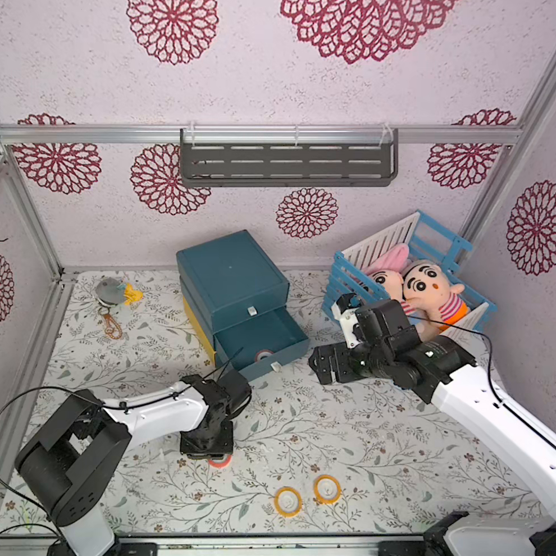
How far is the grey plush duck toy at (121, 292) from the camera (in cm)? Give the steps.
Real size ≈ 13.3 cm
Opposite edges: (97, 288), (145, 295)
Size in the image = √((145 − 97)² + (295 − 288)²) = 49 px
Focal length ≈ 420 px
Depth = focal length × real size ÷ size in the image = 420 × 13.3 ÷ 49 = 114.0 cm
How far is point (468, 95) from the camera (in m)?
0.911
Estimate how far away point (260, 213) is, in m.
1.152
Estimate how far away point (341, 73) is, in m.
0.872
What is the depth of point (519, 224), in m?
1.002
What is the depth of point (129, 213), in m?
1.137
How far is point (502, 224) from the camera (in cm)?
105.9
